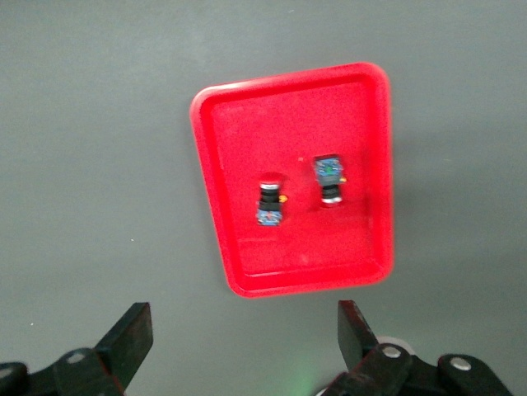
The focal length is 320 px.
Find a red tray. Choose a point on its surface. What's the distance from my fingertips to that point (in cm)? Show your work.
Where the fingertips would meet: at (246, 322), depth ≈ 16.4 cm
Red tray: at (258, 127), depth ≈ 45.7 cm
Ahead = object depth - fingertip depth = 45.7 - 16.4 = 29.3 cm
Right of the fingertips ≈ 0.0 cm
Down from the fingertips ≈ -16.8 cm
Total distance = √(ahead² + right² + down²) = √(29.3² + 0.0² + (-16.8)²) = 33.8 cm
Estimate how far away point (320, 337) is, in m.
0.584
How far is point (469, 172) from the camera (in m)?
0.476
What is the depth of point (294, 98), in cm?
44.3
